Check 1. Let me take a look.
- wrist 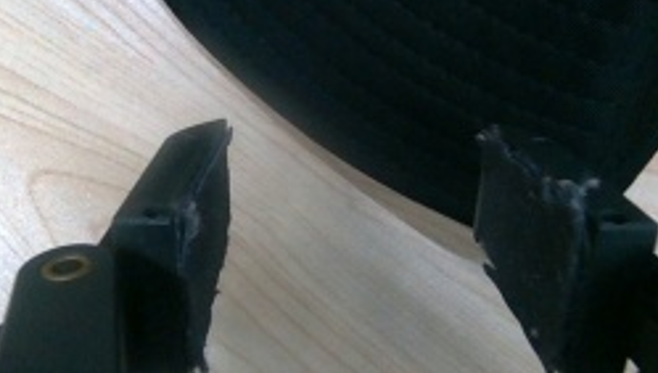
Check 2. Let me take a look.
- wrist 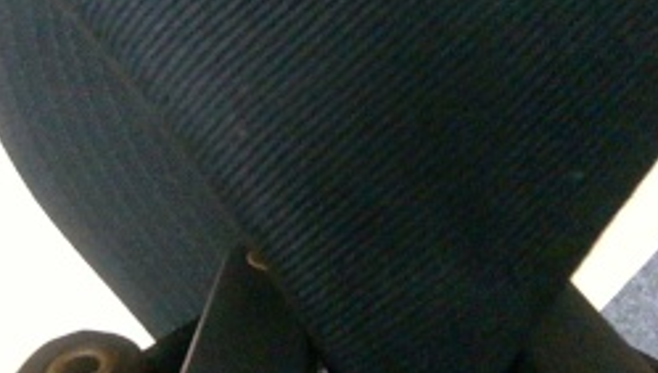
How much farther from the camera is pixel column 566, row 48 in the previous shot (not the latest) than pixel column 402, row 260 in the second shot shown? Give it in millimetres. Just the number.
100
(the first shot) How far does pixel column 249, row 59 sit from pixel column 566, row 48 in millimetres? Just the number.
91
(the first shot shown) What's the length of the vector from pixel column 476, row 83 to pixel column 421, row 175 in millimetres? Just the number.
31
